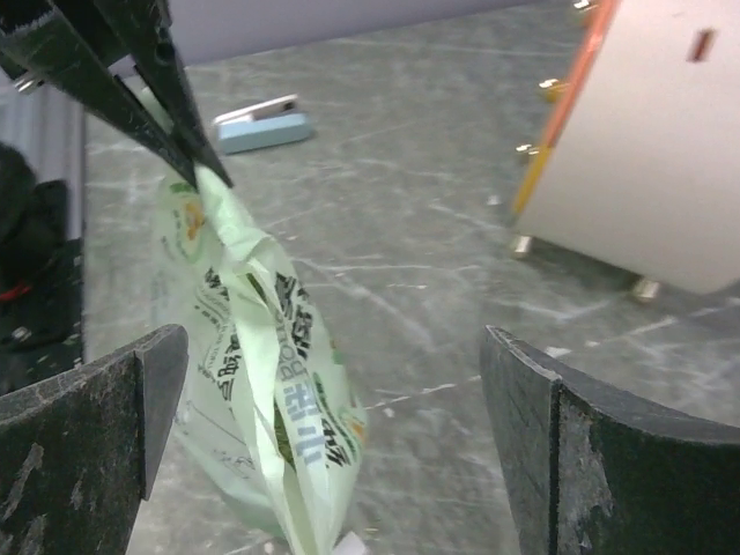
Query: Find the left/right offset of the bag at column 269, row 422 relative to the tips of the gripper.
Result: 25 millimeters left.
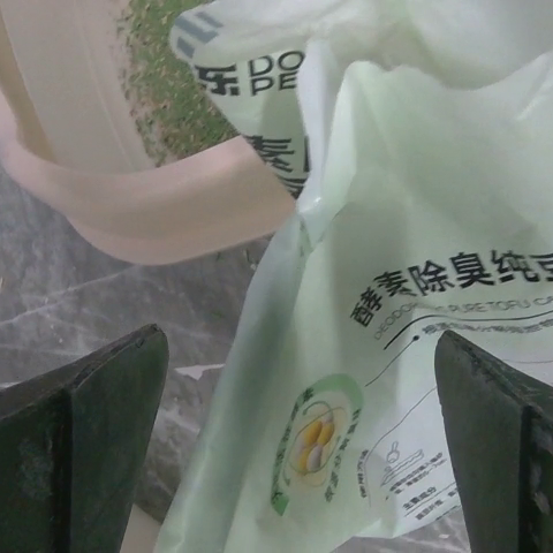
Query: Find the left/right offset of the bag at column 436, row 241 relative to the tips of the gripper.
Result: 38 millimeters right.
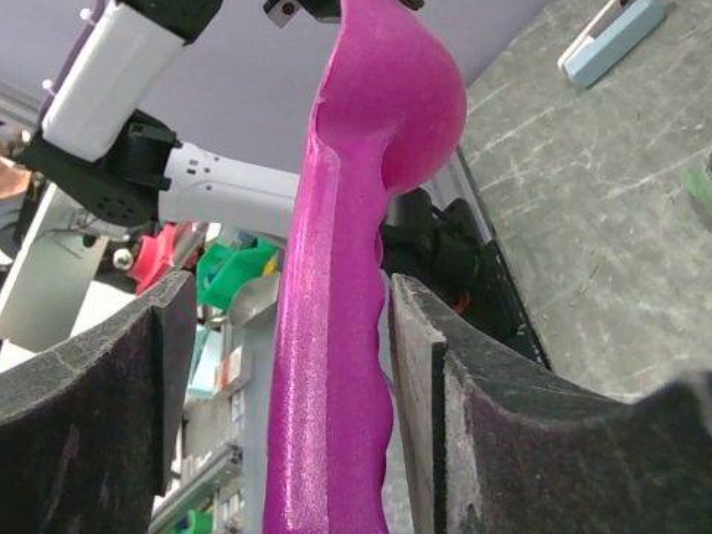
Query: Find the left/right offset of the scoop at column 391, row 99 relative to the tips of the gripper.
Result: 26 millimeters right.
